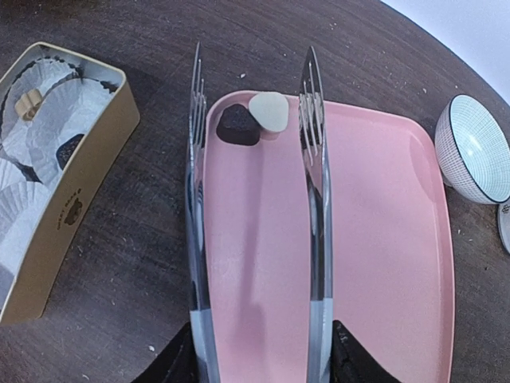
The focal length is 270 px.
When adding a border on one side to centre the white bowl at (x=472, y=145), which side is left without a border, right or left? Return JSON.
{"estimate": "left"}
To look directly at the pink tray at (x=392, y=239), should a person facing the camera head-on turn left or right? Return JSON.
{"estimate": "left"}
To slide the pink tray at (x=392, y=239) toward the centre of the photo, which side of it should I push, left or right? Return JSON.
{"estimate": "right"}
